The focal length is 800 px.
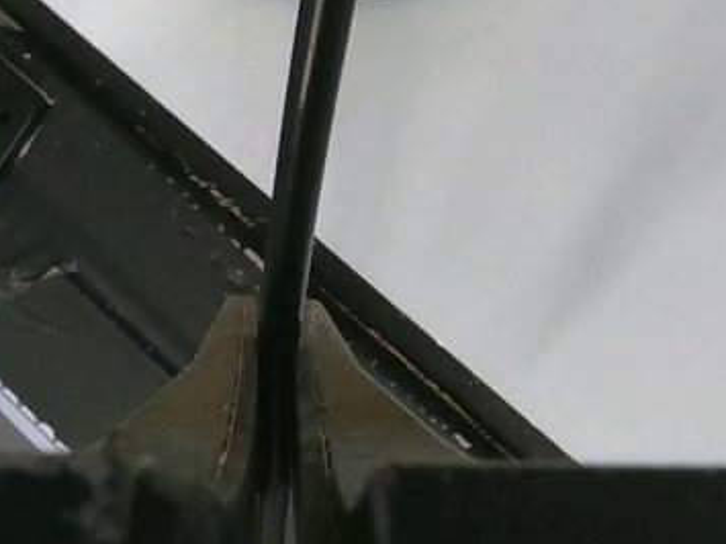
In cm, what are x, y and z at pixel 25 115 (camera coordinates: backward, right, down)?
(-31.6, -13.9, -6.4)

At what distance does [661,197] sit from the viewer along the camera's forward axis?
0.927 feet

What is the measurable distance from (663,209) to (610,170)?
2.2 cm

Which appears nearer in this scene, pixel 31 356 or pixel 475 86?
pixel 475 86

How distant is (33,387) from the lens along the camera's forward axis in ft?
1.101

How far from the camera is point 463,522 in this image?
0.034 meters

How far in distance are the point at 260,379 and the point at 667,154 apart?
20.9cm

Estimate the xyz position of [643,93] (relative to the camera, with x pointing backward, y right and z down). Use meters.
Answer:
(-0.279, 0.095, -0.061)

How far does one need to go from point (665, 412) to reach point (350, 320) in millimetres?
115

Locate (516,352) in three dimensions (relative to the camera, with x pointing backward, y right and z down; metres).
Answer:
(-0.298, 0.055, 0.029)

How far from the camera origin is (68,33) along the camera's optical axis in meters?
0.318

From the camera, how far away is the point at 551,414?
29.8 centimetres

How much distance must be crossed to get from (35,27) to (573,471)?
1.113ft

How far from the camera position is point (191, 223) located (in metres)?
0.314

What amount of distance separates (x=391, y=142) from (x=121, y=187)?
4.38 inches

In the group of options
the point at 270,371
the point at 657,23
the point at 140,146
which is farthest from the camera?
the point at 140,146

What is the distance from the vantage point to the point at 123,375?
327mm

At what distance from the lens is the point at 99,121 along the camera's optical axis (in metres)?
0.316

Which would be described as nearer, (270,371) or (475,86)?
(270,371)

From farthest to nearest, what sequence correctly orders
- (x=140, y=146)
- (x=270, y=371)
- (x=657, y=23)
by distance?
(x=140, y=146) → (x=657, y=23) → (x=270, y=371)

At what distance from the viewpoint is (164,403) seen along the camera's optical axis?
0.306ft

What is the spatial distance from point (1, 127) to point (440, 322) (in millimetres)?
196

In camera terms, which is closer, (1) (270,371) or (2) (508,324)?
(1) (270,371)
